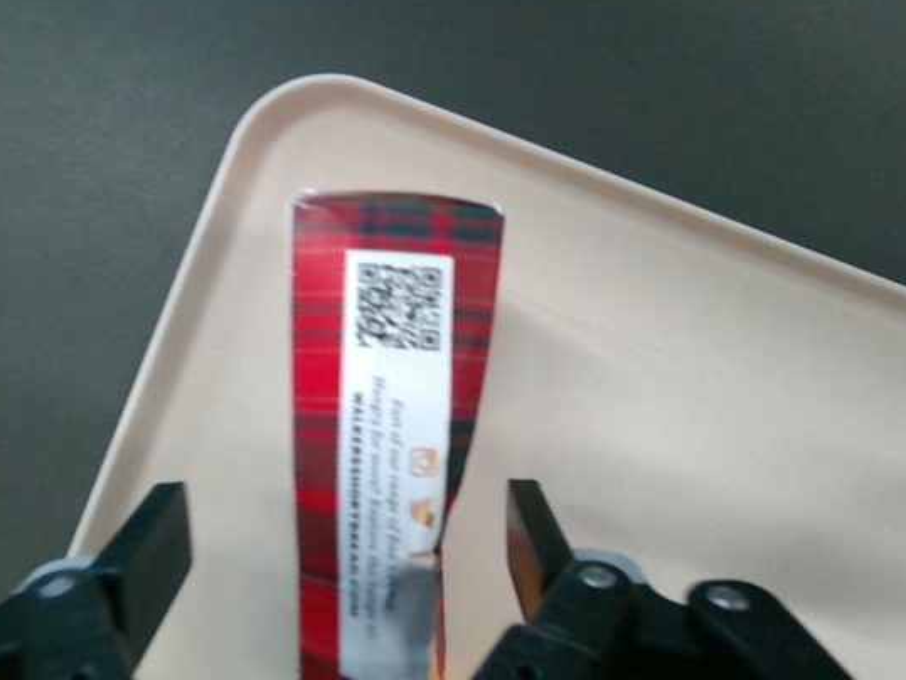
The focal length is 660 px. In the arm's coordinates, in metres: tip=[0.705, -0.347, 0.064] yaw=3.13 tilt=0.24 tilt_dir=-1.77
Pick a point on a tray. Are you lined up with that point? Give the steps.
Tray: pixel (706, 386)
Spot straight below the gripper: (341, 493)
Error right in the picture ≈ 0.124 m
Error up in the picture ≈ 0.020 m
Picture right, in the arm's axes = (cos(yaw), sin(yaw)) = (cos(3.13), sin(3.13)) = (-1.000, 0.012)
Picture up, in the arm's axes = (-sin(yaw), cos(yaw)) = (-0.012, -1.000)
Move = error right × picture right + error up × picture up = 0.124 × (-1.000, 0.012) + 0.020 × (-0.012, -1.000) = (-0.124, -0.019) m
New position = tip + move = (0.705, -0.347) + (-0.124, -0.019) = (0.581, -0.366) m
Length of the move = √((-0.124)² + (-0.019)²) = 0.125 m
Lined up (within 0.02 m)? 0.125 ≥ 0.02, so no
